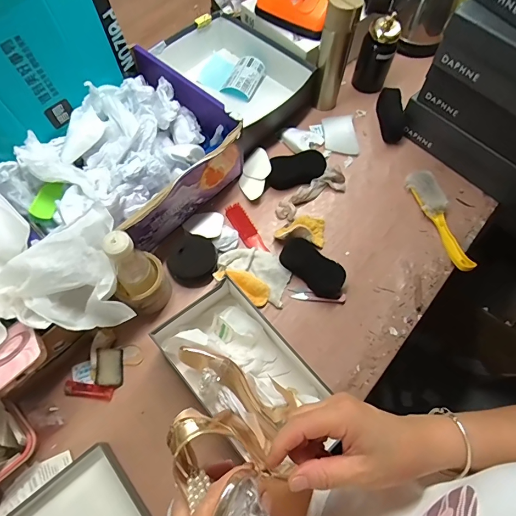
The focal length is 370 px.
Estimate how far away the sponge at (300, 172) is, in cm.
79.0
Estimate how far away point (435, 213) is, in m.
0.731
